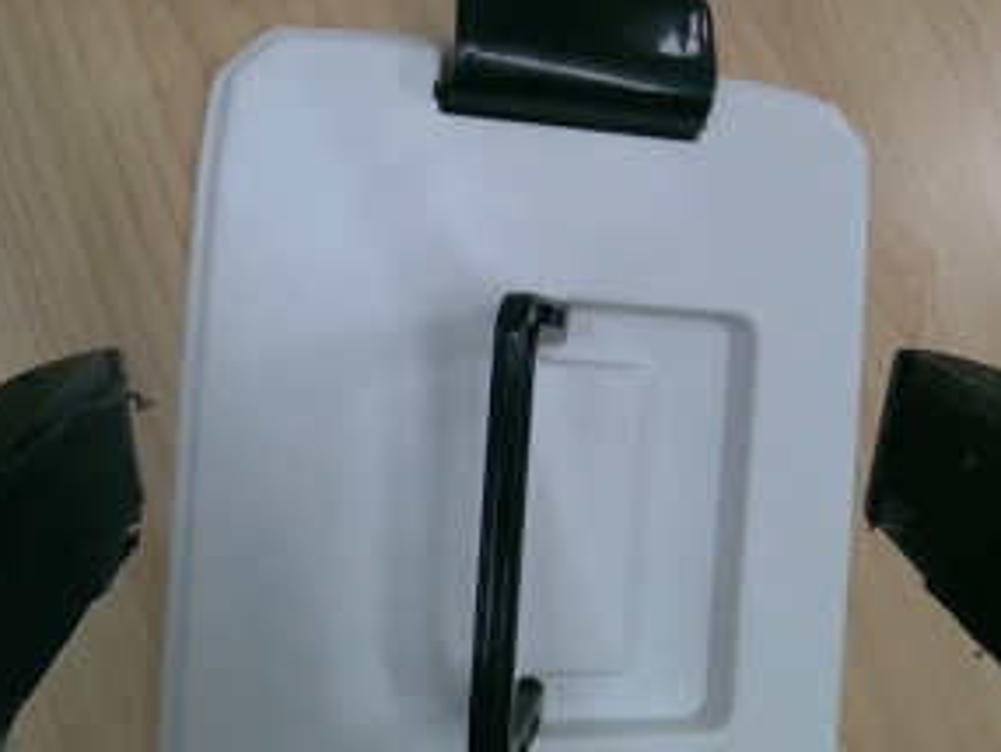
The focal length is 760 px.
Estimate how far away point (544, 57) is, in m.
0.182
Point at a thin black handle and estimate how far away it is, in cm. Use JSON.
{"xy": [505, 715], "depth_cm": 15.1}
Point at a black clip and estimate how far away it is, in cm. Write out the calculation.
Position in the image: (582, 54)
Edge pixels: (457, 36), (717, 75)
Apparent size = sqrt((717 - 457)**2 + (75 - 36)**2) = 263 px
True size ~ 6.7 cm
Distance from the camera = focal length * true size / apparent size = 760 * 6.7 / 263 = 19.4 cm
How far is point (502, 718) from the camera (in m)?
0.150
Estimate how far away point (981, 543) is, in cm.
7.5
